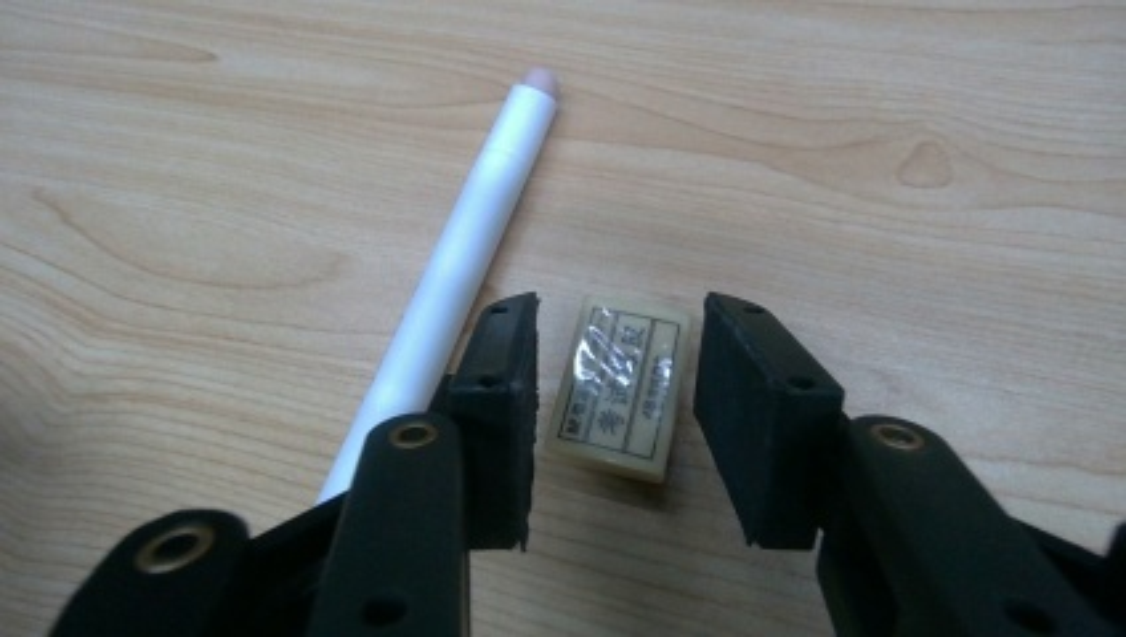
> Which way must the white pen at column 415, row 359 move to reach the small eraser at column 614, row 402, left or right?
right
> Given a maximum jaw aperture of 4 centimeters, is the small eraser at column 614, row 402 narrow enough to be grasped between the jaws?
yes
